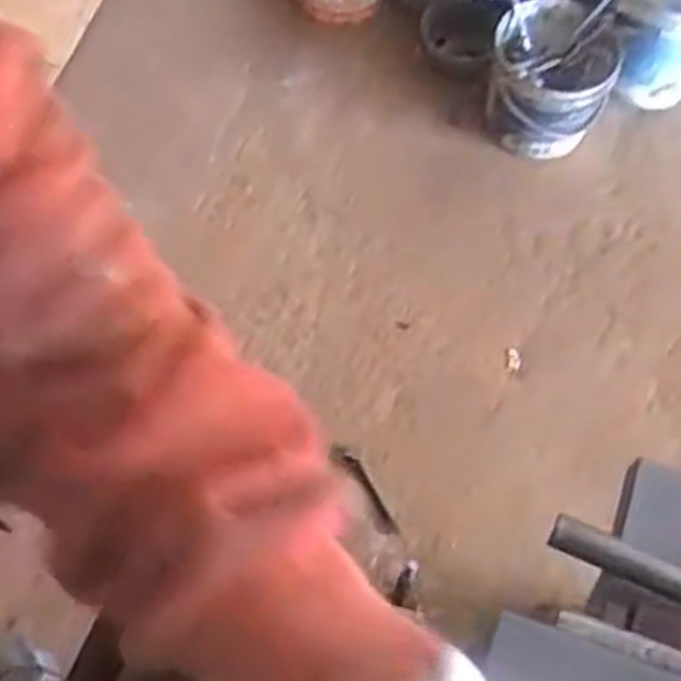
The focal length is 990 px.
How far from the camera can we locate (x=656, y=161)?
1.550m

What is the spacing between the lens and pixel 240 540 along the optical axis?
0.260 m

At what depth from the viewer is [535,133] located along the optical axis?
4.901 feet

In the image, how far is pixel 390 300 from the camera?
56.61 inches

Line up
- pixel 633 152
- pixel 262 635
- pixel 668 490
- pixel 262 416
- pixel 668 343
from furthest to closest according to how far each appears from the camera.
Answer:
pixel 633 152
pixel 668 343
pixel 668 490
pixel 262 416
pixel 262 635

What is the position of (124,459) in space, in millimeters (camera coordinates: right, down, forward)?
(-57, 31, 268)

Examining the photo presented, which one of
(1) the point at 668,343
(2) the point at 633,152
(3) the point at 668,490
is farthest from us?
(2) the point at 633,152

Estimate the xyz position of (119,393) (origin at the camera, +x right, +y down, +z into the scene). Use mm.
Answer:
(-59, 14, 269)

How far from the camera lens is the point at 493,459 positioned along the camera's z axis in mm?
1378

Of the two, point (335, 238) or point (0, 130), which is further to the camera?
point (335, 238)

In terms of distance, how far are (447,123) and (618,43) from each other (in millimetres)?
291

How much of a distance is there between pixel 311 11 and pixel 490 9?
30.9cm

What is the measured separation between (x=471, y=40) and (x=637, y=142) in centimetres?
31.1

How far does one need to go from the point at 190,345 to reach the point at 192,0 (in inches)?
66.75

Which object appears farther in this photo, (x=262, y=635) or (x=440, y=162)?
(x=440, y=162)

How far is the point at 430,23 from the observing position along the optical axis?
159.0cm

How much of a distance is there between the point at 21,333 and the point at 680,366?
1.246 metres

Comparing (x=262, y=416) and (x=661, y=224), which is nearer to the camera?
(x=262, y=416)

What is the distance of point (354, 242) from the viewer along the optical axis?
59.88 inches

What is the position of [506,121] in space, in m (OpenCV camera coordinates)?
(0.254, -0.337, 1.501)

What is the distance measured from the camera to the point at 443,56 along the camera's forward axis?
5.198ft

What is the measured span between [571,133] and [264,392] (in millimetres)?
1317

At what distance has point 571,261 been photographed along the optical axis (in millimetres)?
1487
